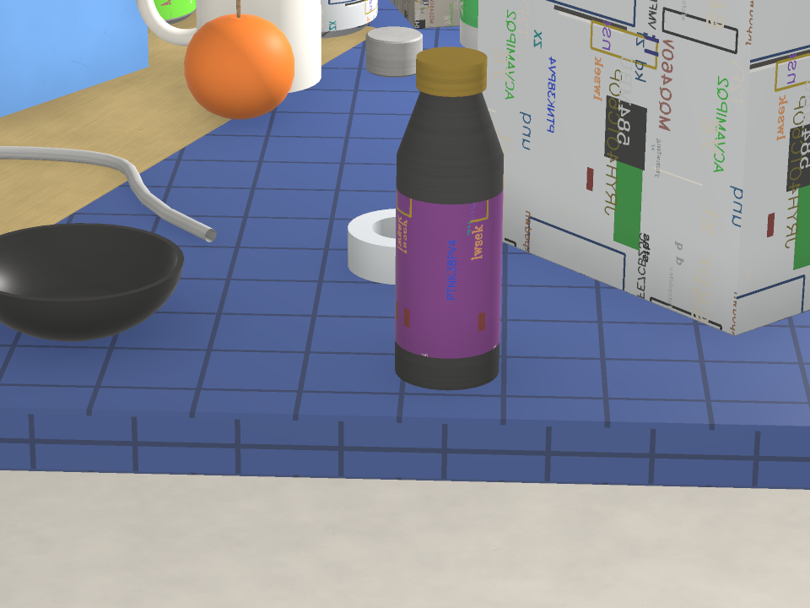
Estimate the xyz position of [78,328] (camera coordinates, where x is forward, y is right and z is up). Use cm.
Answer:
(121.3, -14.4, -1.1)

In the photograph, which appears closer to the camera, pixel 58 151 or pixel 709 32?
pixel 709 32

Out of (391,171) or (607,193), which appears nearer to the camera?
(607,193)

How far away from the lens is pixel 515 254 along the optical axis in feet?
4.417

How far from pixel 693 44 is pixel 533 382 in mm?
169

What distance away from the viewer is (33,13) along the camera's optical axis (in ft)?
5.066

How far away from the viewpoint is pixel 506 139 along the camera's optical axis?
134.1 cm

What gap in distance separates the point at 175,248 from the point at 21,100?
1.061ft

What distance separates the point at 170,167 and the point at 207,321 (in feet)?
0.725

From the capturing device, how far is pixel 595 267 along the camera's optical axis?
1.312m

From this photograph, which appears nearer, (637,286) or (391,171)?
(637,286)

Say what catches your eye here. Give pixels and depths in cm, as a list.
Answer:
- bowl [84, 274]: 128.8 cm

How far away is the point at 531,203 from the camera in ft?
4.386

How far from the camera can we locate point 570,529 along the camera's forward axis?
9.305ft

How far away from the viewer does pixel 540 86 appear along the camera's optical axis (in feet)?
4.305

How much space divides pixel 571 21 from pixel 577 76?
1.02 inches

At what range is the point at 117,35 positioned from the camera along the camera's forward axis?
1607 millimetres

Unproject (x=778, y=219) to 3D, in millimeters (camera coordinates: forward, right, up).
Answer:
(1245, 169, 38)
